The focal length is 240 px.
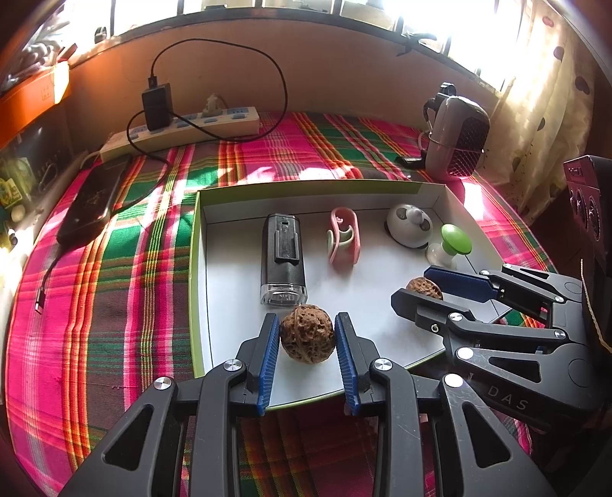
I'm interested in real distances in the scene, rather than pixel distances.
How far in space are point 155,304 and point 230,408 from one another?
0.363 feet

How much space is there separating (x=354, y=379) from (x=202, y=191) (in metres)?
0.154

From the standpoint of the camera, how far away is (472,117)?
0.209 m

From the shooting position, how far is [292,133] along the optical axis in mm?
321

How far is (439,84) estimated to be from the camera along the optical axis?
37.2 centimetres

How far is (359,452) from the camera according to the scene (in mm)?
97

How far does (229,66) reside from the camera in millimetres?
292

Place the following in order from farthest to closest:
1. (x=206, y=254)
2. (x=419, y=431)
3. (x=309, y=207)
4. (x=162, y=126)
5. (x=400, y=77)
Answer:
1. (x=400, y=77)
2. (x=162, y=126)
3. (x=309, y=207)
4. (x=206, y=254)
5. (x=419, y=431)

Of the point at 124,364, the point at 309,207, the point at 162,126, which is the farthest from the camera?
the point at 162,126

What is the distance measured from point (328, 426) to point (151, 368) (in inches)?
4.33

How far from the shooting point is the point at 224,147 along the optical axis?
27.2 centimetres

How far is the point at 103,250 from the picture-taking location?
15.2 centimetres

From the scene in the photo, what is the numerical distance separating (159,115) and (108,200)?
0.165 m

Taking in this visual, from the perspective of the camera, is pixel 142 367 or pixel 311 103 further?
pixel 311 103

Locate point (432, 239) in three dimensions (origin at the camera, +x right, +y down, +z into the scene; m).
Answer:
(0.123, -0.020, 0.206)

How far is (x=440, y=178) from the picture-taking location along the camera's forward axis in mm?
286

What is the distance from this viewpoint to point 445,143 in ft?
0.801

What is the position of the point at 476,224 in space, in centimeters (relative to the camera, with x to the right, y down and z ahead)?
(16.4, -3.4, 18.2)

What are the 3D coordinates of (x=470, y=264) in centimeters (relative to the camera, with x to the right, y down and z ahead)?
(16.5, 0.5, 19.5)

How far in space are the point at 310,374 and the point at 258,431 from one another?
0.147 feet

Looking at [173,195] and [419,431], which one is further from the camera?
[173,195]

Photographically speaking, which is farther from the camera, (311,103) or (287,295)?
(311,103)

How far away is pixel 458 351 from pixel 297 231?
0.411 ft
